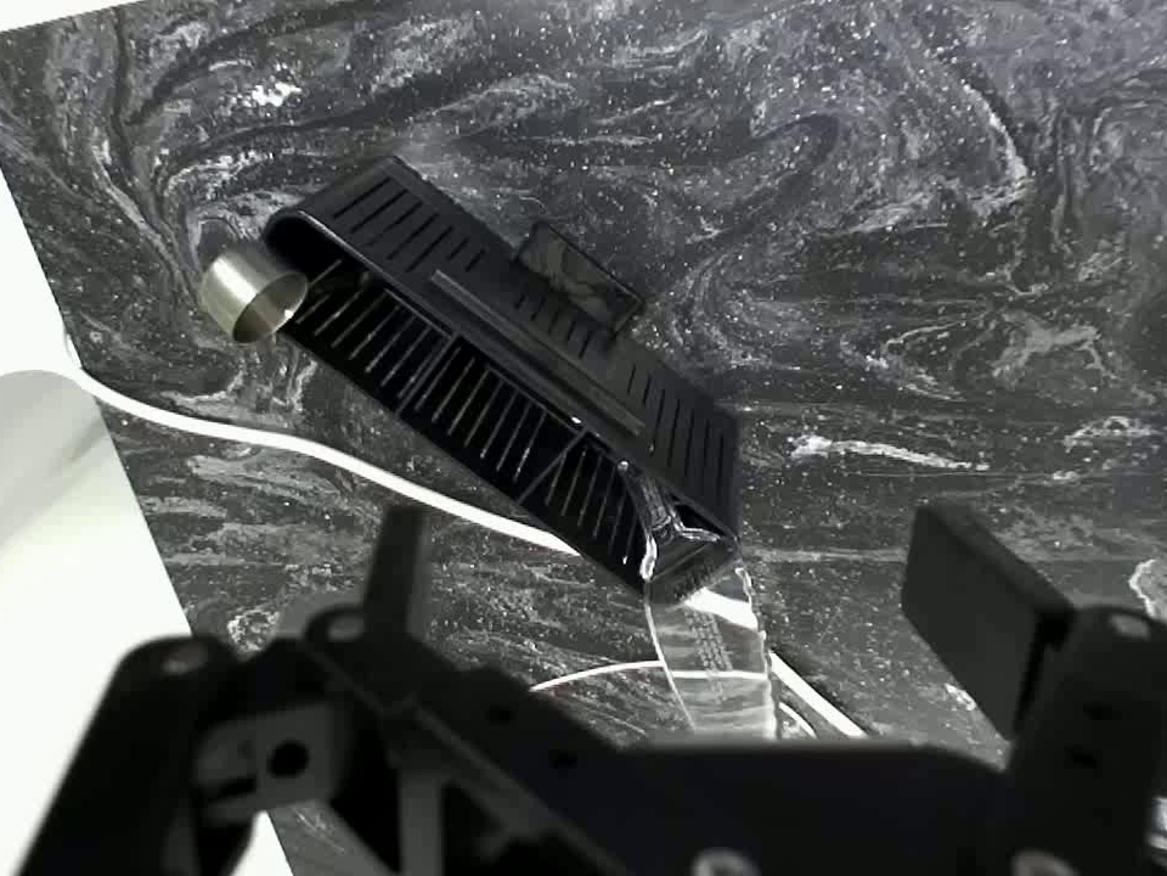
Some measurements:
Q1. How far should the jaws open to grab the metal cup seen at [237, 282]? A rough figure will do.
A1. In reality, the metal cup seen at [237, 282] is 4 centimetres wide.

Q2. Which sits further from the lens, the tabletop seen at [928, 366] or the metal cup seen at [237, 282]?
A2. When the metal cup seen at [237, 282] and the tabletop seen at [928, 366] are compared by camera distance, the farther is the tabletop.

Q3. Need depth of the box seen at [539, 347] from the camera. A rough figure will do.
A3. The camera sees the box seen at [539, 347] at a depth of 42 centimetres.

